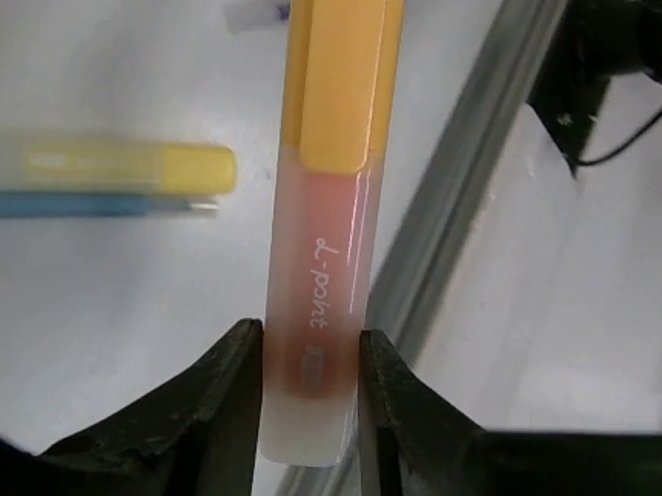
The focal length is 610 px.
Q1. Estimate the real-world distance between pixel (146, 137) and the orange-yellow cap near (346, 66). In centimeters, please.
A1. 19.1 cm.

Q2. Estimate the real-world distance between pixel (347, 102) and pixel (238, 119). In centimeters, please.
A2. 20.9 cm.

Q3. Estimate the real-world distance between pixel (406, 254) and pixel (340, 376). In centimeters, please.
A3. 28.8 cm.

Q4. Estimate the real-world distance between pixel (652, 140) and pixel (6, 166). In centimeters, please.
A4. 68.1 cm.

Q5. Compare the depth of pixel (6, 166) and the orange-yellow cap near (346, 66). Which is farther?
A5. Pixel (6, 166).

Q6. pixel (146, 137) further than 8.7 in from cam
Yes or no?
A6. Yes.

